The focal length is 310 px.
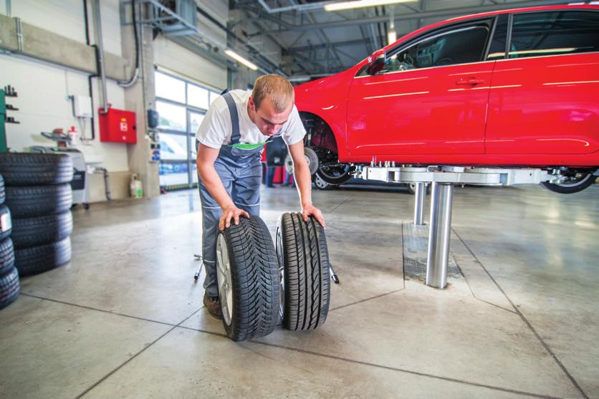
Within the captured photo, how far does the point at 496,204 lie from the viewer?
20.1 ft

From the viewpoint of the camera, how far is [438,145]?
2521 millimetres

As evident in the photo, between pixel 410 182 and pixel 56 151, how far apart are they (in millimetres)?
5507

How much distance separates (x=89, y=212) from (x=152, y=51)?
4181 mm

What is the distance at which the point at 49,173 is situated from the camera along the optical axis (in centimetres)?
237

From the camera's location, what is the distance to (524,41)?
235 centimetres

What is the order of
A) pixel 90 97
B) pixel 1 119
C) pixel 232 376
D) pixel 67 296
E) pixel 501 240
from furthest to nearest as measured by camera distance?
pixel 90 97 → pixel 1 119 → pixel 501 240 → pixel 67 296 → pixel 232 376

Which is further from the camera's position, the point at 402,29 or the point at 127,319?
the point at 402,29

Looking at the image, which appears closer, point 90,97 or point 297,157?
point 297,157

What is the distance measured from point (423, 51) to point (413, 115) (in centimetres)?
73

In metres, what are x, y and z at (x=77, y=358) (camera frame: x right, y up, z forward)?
(-0.92, -0.66, 1.28)

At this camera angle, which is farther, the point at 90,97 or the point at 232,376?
the point at 90,97

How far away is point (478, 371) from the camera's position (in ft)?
4.00

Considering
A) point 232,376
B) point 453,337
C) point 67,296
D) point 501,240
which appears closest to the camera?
point 232,376

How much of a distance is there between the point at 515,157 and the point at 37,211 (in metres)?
3.61

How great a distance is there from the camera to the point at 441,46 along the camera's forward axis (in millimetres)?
2707

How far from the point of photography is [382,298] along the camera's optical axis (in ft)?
6.16

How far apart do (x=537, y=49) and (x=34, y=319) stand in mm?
3671

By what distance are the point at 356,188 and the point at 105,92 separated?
6.27 m

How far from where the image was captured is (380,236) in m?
3.46

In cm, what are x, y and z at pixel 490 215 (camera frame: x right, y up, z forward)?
(301, -26, 483)

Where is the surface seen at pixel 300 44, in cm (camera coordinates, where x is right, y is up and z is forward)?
(4, 626, 1234)

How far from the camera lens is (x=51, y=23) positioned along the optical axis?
516 centimetres
